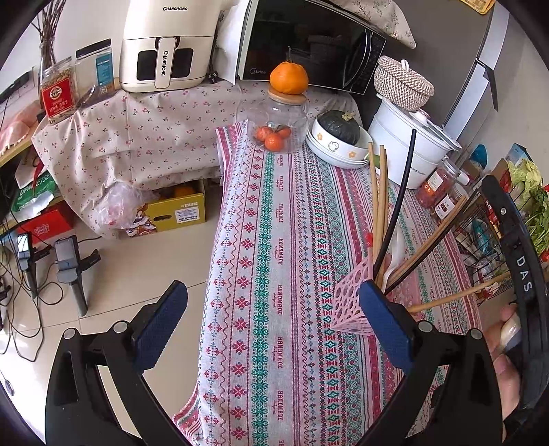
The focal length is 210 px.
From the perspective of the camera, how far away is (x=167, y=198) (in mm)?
570

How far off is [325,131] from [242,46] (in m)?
0.272

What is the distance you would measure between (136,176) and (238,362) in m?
0.481

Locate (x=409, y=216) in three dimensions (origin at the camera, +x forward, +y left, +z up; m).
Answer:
(0.435, -0.323, 0.018)

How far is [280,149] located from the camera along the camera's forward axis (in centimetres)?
44.3

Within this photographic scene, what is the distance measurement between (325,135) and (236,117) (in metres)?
0.256

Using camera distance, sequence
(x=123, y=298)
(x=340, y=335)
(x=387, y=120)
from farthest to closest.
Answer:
(x=123, y=298), (x=387, y=120), (x=340, y=335)

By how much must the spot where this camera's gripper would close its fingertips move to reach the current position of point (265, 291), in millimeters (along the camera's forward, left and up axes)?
(138, 11, -54)

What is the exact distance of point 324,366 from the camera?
0.717 feet

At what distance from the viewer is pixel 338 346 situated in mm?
238

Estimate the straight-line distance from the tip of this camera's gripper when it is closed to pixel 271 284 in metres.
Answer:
0.152

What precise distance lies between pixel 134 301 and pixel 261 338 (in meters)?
0.455

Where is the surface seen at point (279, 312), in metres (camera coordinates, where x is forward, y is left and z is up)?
(0.254, -0.006, -0.113)

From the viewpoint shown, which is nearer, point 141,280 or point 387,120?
point 387,120

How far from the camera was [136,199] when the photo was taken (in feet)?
1.433

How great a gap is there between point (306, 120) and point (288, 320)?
410 mm

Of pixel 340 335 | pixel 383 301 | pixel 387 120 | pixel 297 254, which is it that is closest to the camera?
pixel 383 301

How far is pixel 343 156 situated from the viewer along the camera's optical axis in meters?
0.427

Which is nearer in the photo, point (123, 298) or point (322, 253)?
point (322, 253)

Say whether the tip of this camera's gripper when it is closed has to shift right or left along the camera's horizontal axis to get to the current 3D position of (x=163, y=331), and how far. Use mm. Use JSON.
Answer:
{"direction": "left", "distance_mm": 49}

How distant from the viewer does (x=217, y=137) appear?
519mm

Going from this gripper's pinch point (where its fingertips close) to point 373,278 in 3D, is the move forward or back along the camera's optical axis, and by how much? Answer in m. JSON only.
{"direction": "forward", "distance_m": 0.069}

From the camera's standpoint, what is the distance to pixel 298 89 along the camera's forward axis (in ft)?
1.180

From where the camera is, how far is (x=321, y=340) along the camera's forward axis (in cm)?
24.0

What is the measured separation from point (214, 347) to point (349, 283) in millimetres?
183

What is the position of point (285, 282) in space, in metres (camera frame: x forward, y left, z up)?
(0.283, -0.015, -0.079)

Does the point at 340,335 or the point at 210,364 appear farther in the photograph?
the point at 340,335
